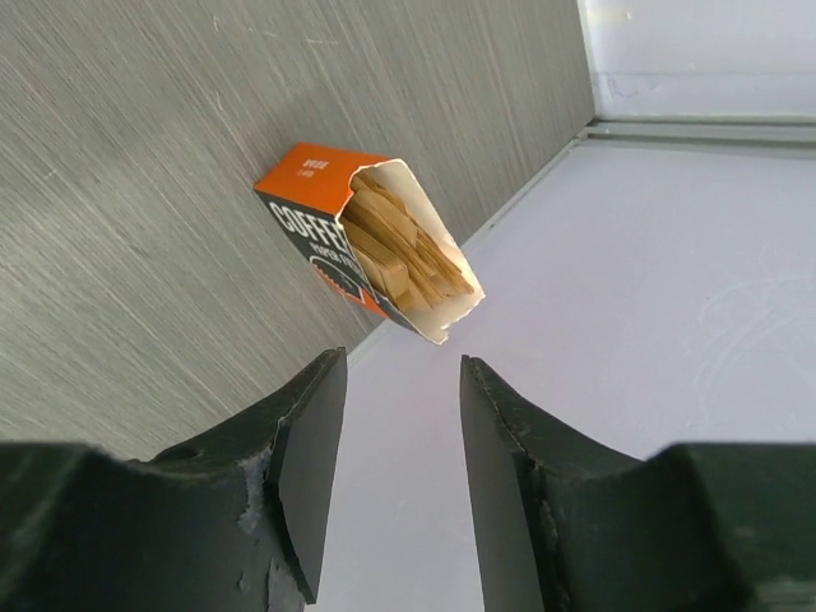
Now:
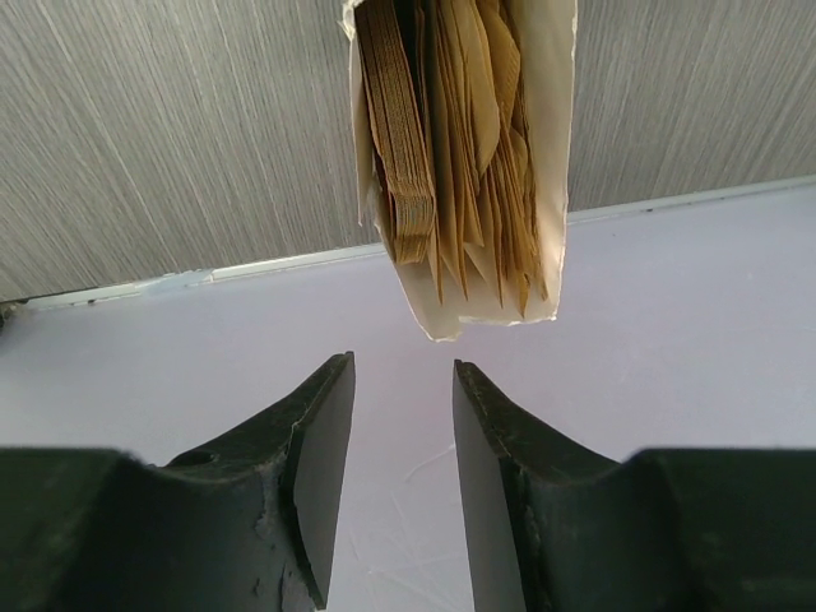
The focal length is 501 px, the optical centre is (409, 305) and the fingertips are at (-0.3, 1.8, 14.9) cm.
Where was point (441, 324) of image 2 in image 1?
[436, 334]
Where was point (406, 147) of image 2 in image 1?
[381, 250]
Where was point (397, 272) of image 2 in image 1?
[403, 314]
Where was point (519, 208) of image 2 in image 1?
[437, 252]
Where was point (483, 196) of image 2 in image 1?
[422, 255]
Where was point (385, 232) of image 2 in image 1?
[389, 299]
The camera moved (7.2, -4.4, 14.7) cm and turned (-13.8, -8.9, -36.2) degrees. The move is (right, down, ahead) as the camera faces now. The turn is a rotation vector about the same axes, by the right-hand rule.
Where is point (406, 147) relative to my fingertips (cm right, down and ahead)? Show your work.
Same point in image 1: (381, 250)
Lens distortion: small
Corrected for the turn = (381, 250) rotated by (13.8, 8.9, 36.2) degrees = (534, 147)
Parallax in x = 534 - 406 = 128 px
Pixels from centre = 534 - 409 = 125 px
Depth = (focal length * move right - pixels from centre * move ahead) / parallax = (501 * 7.2 - 125 * 14.7) / 128 = (3607.2 - 1837.5) / 128 = 1769.7 / 128 = 13.8 cm
Right of the camera = (x - centre x) * depth / focal length = (406 - 409) * 13.8 / 501 = -0.1 cm
Down from the camera = (y - centre y) * depth / focal length = (147 - 305) * 13.8 / 501 = -4.4 cm
Offset = (right, down, depth) - fingertips = (-0.1, -4.4, 13.8) - (-0.3, 1.8, 14.9) = (0.2, -6.2, -1.1) cm
If I closed now, would that point be between the fingertips? no
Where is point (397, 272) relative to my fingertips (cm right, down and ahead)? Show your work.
Same point in image 1: (403, 314)
Lens distortion: small
Corrected for the turn = (403, 314) rotated by (13.8, 8.9, 36.2) degrees = (511, 218)
Parallax in x = 511 - 397 = 114 px
Pixels from centre = 511 - 409 = 102 px
Depth = (focal length * move right - pixels from centre * move ahead) / parallax = (501 * 7.2 - 102 * 14.7) / 114 = (3607.2 - 1499.4) / 114 = 2107.8 / 114 = 18.5 cm
Right of the camera = (x - centre x) * depth / focal length = (397 - 409) * 18.5 / 501 = -0.4 cm
Down from the camera = (y - centre y) * depth / focal length = (272 - 305) * 18.5 / 501 = -1.2 cm
Offset = (right, down, depth) - fingertips = (-0.4, -1.2, 18.5) - (-0.3, 1.8, 14.9) = (-0.1, -3.0, 3.6) cm
If I closed now, would that point be between the fingertips? no
